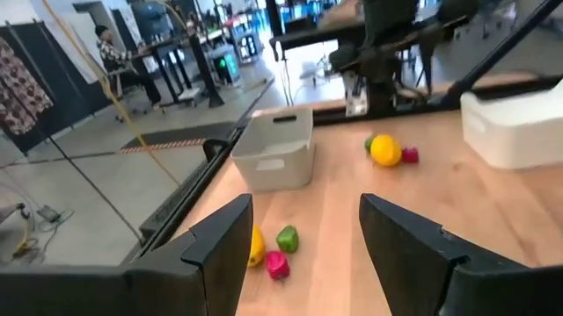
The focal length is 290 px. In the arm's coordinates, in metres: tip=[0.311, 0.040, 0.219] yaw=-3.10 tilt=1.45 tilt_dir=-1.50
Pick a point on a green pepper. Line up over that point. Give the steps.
Green pepper: pixel (288, 237)
Where the gripper would land: below the image
Error right in the image ≈ -0.055 m
Error up in the image ≈ 0.210 m
Image right, in the arm's axes = (cos(yaw), sin(yaw)) = (cos(-3.10), sin(-3.10)) = (-0.999, -0.042)
Image up, in the arm's axes = (-sin(yaw), cos(yaw)) = (0.042, -0.999)
Move = error right × image right + error up × image up = -0.055 × (-0.999, -0.042) + 0.210 × (0.042, -0.999) = (0.064, -0.207) m
Goal = tip + move = (0.311, 0.040) + (0.064, -0.207) = (0.375, -0.167) m
Length of the move = √(0.064² + (-0.207)²) = 0.217 m
Lined up before the move (within 0.02 m)? 0.217 ≥ 0.02, so no
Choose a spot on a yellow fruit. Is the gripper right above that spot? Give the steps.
Yellow fruit: pixel (385, 152)
Where the gripper would land: below the image
Error right in the image ≈ 0.124 m
Error up in the image ≈ 0.359 m
Image right, in the arm's axes = (cos(yaw), sin(yaw)) = (cos(-3.10), sin(-3.10)) = (-0.999, -0.042)
Image up, in the arm's axes = (-sin(yaw), cos(yaw)) = (0.042, -0.999)
Move = error right × image right + error up × image up = 0.124 × (-0.999, -0.042) + 0.359 × (0.042, -0.999) = (-0.109, -0.364) m
Goal = tip + move = (0.311, 0.040) + (-0.109, -0.364) = (0.202, -0.324) m
Length of the move = √((-0.109)² + (-0.364)²) = 0.380 m
Lined up (within 0.02 m)? 0.380 ≥ 0.02, so no
